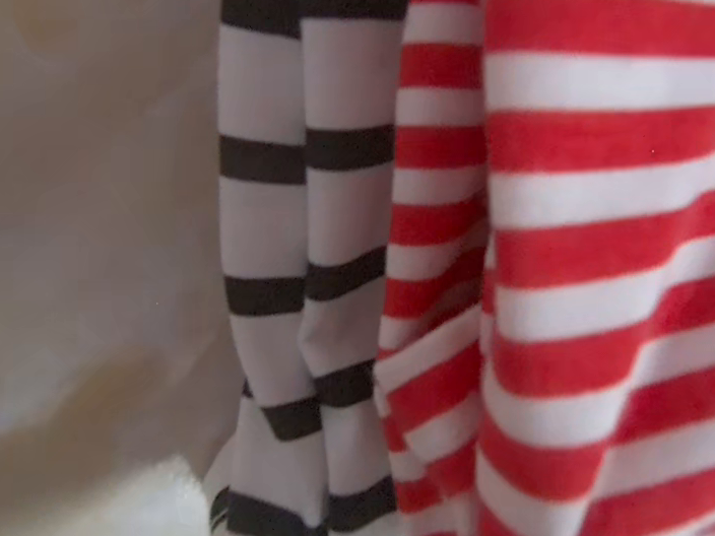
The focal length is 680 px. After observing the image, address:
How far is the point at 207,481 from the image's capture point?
12.3 cm

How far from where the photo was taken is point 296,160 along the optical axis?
9.2 cm

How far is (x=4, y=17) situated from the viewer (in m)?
0.10

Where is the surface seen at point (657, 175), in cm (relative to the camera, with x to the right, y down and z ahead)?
(2.7, -0.8, 5.9)

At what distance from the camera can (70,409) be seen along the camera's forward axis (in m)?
0.11

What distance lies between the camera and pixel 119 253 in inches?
4.26

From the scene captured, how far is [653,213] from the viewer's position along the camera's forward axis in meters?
0.06

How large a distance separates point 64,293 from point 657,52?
88 mm

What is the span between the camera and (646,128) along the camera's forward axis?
0.188 ft

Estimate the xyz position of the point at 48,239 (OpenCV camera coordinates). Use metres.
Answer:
(-0.045, -0.004, 0.104)

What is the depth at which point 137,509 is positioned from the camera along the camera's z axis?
4.71 inches

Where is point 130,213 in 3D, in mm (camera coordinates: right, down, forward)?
(-34, -8, 107)

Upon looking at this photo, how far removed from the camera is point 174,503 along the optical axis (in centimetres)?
12.2

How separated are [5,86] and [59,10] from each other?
0.48 inches

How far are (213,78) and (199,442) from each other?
58 millimetres

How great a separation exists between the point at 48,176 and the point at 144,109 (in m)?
0.02
